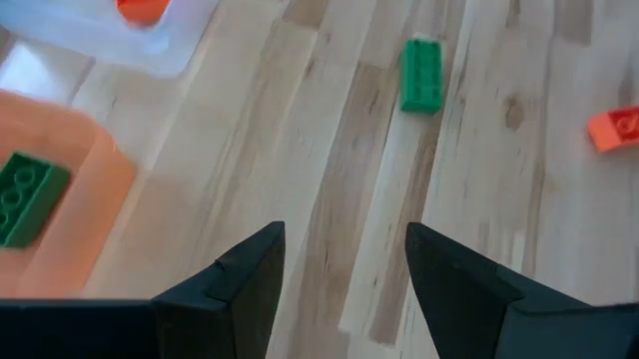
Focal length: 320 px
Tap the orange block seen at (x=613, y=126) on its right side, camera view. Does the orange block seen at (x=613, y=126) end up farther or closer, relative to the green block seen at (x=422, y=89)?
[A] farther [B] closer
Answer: B
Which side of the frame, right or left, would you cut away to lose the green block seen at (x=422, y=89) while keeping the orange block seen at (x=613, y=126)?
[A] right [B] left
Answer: B
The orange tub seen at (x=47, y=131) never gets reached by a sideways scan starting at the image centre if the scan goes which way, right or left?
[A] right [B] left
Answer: A
